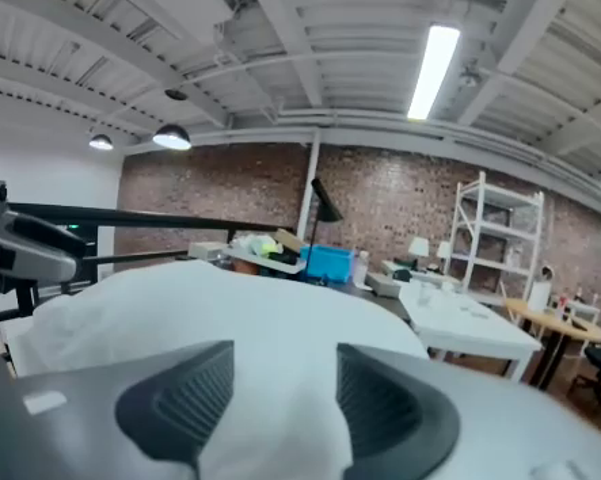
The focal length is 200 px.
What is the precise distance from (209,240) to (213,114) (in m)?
2.310

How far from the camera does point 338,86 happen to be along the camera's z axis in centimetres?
236.9

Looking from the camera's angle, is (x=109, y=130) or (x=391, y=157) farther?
(x=109, y=130)

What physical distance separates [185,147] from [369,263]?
3102 mm

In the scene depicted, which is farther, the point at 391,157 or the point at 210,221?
the point at 391,157

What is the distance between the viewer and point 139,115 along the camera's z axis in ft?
10.602

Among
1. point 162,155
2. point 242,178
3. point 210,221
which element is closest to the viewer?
point 210,221

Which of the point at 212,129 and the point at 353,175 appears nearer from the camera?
the point at 353,175

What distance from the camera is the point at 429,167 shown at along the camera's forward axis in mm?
2619

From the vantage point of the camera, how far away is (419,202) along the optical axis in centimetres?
266.4

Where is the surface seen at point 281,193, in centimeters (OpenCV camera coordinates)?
(-30.0, -75.8, 324.3)

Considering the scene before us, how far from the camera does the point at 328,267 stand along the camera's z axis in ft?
3.756

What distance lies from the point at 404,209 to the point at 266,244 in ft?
8.000

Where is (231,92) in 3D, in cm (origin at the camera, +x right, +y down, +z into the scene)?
(-106.1, -237.6, 276.2)

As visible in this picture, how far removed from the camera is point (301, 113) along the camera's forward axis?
2.608 m

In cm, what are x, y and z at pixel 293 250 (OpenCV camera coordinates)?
(-4.3, 6.5, 131.2)

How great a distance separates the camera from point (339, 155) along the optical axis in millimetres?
2982

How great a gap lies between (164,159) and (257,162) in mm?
2603

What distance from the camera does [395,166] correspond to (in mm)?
2759

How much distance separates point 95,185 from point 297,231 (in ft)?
18.692

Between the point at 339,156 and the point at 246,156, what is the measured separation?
1636mm

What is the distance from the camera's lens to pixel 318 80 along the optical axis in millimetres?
2178

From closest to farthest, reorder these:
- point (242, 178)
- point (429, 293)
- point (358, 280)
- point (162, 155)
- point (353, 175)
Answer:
point (429, 293) < point (358, 280) < point (353, 175) < point (242, 178) < point (162, 155)
